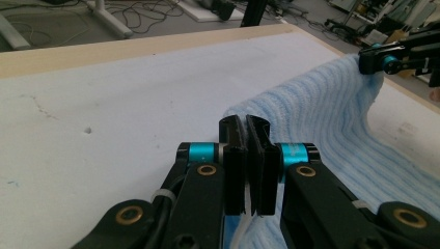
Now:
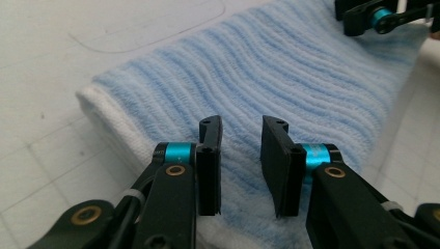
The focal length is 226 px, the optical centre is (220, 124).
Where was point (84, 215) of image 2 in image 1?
on the gripper
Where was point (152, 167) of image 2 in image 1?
on the gripper
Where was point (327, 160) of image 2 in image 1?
on the gripper
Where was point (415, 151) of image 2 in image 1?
out of view
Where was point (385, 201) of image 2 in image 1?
on the gripper
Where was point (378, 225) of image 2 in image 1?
on the gripper
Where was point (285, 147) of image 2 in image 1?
on the gripper
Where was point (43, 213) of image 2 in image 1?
out of view
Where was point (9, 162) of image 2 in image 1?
out of view
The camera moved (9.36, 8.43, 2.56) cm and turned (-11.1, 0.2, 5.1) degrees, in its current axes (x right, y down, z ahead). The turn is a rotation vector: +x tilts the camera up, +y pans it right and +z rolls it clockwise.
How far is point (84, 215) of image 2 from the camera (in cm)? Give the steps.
Same point in image 1: it moves with the camera, so can't triangulate
Depth ~ 5.5 cm
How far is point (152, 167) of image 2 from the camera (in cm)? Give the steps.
Same point in image 1: it moves with the camera, so can't triangulate
Depth ~ 7.7 cm
